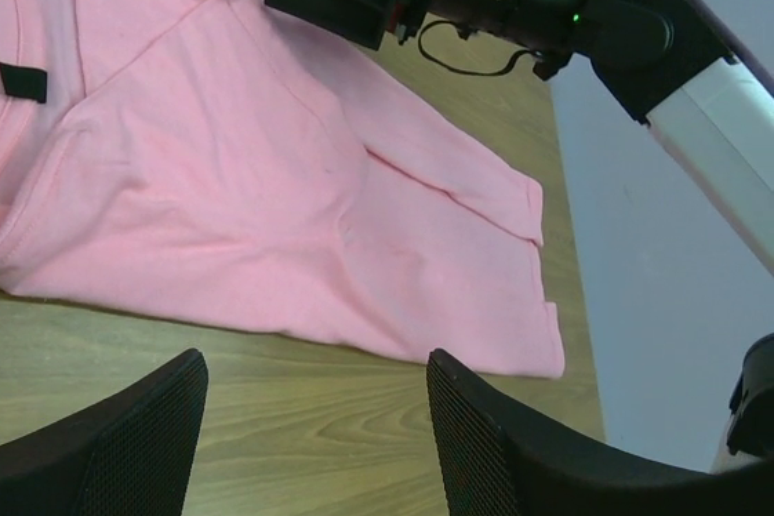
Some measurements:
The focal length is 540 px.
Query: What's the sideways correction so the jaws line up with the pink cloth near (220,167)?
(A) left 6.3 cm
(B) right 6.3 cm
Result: A
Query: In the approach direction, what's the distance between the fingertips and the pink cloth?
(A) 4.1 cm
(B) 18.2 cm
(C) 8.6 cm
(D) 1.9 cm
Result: B
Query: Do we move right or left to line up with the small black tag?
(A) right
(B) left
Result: B
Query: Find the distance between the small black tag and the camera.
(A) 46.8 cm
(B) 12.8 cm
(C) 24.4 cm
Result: C
